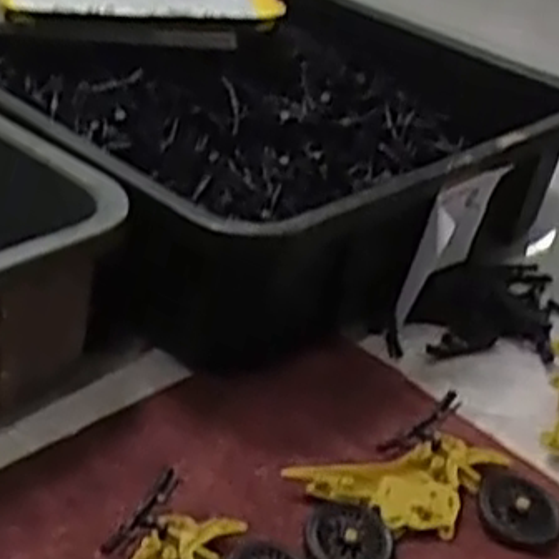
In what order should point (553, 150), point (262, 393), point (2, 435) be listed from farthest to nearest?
point (553, 150) → point (262, 393) → point (2, 435)

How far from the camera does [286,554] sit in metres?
0.417

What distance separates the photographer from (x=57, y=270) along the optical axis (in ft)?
1.473

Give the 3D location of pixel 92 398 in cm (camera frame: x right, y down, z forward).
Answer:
(-9.3, 5.9, 49.8)

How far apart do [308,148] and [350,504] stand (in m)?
0.323

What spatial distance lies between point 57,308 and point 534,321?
301 mm

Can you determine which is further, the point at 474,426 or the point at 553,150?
the point at 553,150

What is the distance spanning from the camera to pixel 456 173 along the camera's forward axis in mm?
573

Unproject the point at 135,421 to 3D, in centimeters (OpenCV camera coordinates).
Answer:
(-7.0, 6.9, 48.5)

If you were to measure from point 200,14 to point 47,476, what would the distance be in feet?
1.326

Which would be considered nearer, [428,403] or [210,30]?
[428,403]

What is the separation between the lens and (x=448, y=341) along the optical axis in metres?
0.592

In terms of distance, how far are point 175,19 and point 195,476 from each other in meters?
0.367

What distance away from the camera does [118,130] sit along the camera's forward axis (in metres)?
0.670

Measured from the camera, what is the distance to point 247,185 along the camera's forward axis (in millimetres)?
688

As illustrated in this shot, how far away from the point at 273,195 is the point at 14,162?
0.213 metres

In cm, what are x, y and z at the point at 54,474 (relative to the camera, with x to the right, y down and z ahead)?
(-10.1, 8.8, 44.9)

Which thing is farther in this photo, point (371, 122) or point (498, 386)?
point (371, 122)

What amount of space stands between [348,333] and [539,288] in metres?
0.147

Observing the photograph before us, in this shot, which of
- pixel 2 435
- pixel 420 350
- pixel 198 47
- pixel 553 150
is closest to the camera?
pixel 2 435

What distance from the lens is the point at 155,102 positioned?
715 mm

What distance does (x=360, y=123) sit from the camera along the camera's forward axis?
743mm

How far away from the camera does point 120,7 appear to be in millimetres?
713
